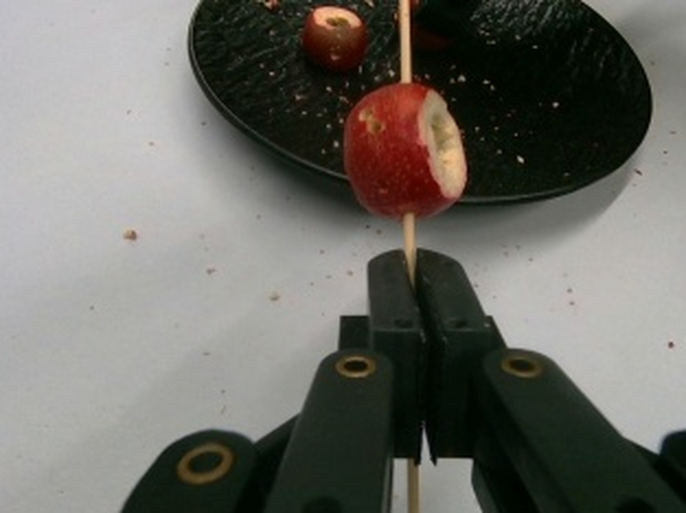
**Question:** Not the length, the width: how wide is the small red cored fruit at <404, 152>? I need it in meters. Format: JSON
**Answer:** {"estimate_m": 0.022}

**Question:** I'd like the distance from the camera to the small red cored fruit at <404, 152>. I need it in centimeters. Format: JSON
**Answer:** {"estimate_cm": 8.3}

